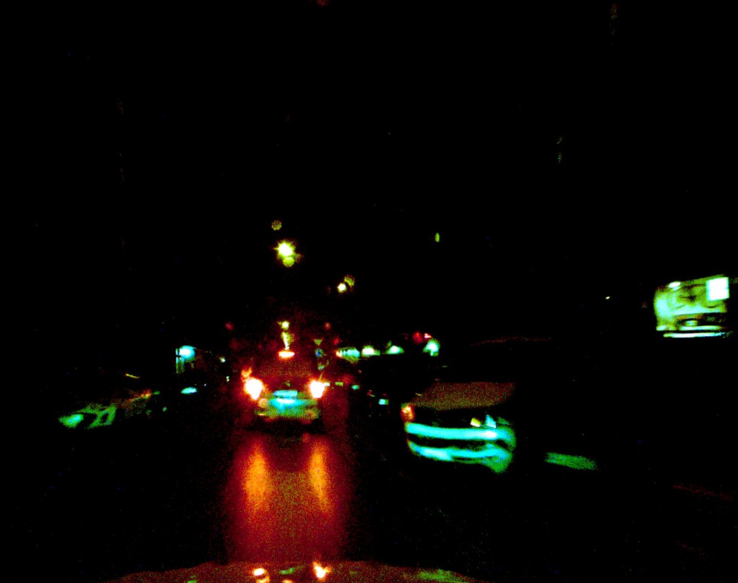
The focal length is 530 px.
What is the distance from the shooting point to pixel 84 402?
10836mm

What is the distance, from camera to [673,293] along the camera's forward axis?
18.8m

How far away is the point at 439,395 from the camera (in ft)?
24.6

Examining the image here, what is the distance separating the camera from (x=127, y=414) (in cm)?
1207

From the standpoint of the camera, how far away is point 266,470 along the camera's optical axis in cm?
752

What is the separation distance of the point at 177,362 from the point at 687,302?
1165 inches

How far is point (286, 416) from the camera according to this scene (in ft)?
41.5

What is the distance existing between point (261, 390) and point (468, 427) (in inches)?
278

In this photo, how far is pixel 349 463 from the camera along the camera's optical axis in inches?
319

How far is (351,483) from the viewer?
6.64 meters

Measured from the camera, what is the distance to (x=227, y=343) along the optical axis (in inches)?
2753

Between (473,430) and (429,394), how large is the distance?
1003mm

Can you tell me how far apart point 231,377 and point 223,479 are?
32916 mm

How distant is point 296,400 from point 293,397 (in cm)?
13

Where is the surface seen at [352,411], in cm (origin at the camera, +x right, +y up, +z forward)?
(-53, -395, 1751)

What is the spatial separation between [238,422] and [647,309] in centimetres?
1387

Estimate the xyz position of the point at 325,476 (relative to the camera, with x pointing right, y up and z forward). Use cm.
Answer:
(-59, -252, 705)

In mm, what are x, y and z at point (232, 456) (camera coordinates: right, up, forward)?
(-2327, -2771, 8553)
